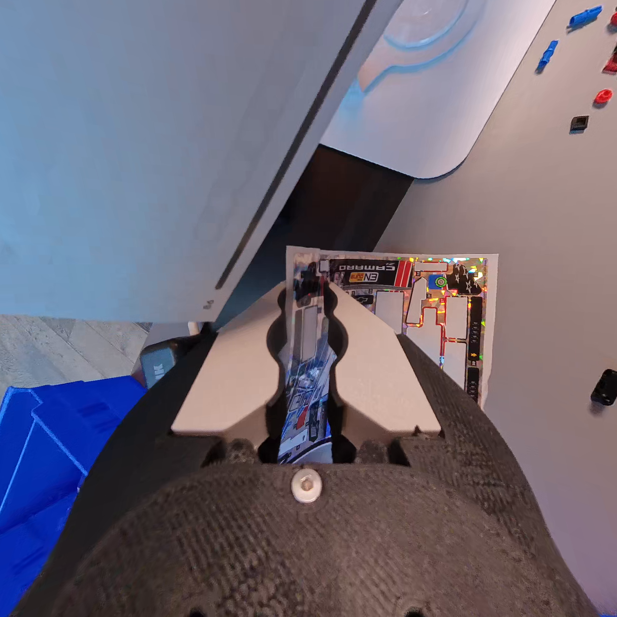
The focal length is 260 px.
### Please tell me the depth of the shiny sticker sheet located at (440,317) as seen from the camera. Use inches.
8.1 inches

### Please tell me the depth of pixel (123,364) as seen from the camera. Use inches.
49.4 inches

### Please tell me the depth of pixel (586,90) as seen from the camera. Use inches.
6.9 inches

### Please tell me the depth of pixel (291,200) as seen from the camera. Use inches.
9.6 inches

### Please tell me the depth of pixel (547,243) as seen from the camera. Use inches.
7.2 inches

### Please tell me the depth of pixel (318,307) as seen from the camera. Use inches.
5.9 inches

